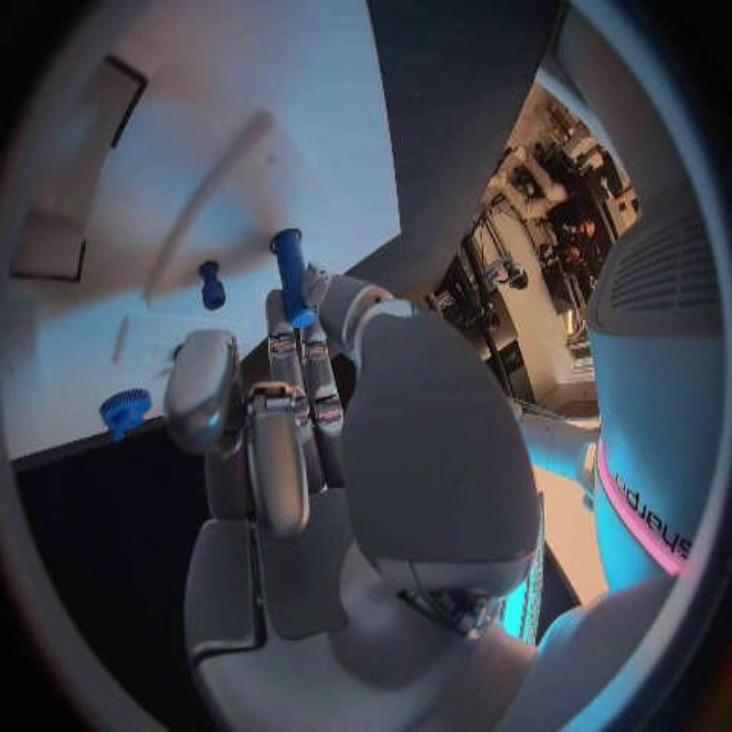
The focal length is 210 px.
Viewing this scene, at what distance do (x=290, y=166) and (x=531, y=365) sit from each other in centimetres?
349.8

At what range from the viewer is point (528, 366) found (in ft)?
8.06

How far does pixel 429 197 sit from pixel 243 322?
20.7cm

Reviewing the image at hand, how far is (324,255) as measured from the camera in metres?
0.17

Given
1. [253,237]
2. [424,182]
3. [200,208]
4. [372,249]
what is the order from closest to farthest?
[200,208] → [253,237] → [424,182] → [372,249]

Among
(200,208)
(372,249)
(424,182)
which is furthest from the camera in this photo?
(372,249)

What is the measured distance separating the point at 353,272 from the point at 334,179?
0.13 m

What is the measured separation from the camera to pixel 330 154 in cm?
8.8

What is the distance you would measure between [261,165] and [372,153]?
6.7 centimetres

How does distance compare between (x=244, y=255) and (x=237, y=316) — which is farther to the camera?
(x=237, y=316)

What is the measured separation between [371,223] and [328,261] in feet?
0.15

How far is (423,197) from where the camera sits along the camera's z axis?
6.63 inches

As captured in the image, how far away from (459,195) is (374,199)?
0.13m

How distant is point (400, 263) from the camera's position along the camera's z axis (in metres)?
0.29

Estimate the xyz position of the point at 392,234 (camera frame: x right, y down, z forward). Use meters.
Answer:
(0.033, -0.111, 0.201)

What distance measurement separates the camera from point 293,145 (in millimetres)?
73

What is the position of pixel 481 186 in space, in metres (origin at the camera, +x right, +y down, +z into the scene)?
(0.145, -0.172, 0.190)

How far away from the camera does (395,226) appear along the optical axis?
19.1cm

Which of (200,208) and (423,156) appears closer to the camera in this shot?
(200,208)

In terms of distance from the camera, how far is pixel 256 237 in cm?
10.4

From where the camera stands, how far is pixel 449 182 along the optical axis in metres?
0.16

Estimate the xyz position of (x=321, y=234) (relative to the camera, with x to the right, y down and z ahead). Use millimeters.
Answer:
(-30, -78, 141)

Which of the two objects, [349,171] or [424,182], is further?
[424,182]
